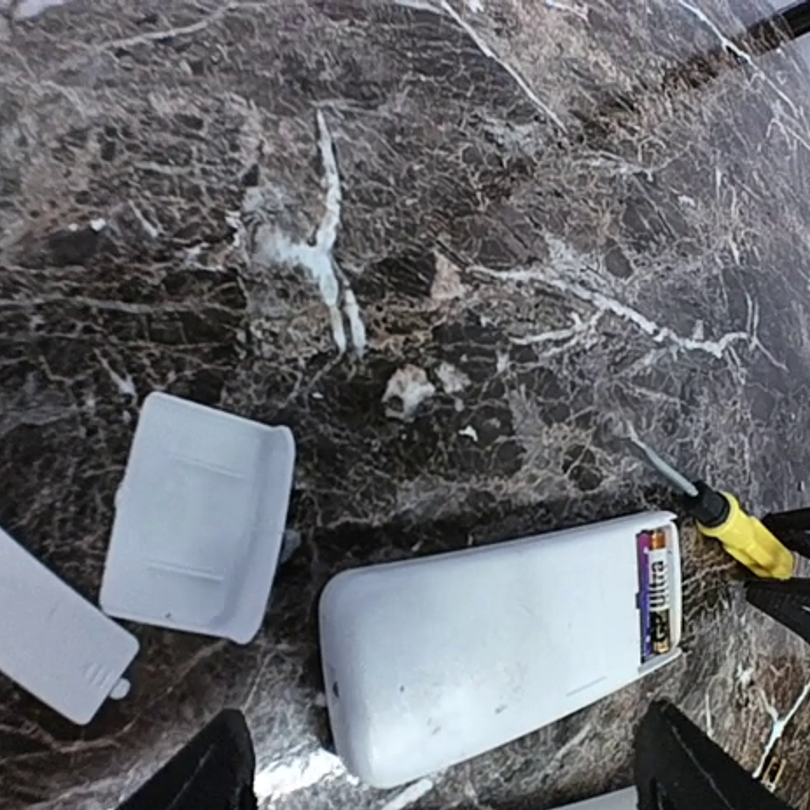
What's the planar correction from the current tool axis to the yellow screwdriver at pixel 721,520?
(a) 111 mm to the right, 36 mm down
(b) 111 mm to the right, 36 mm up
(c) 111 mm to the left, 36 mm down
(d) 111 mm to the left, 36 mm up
(a)
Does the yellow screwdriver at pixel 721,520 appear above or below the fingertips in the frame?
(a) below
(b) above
(b)
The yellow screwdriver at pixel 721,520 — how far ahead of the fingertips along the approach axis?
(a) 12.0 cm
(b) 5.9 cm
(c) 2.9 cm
(a)
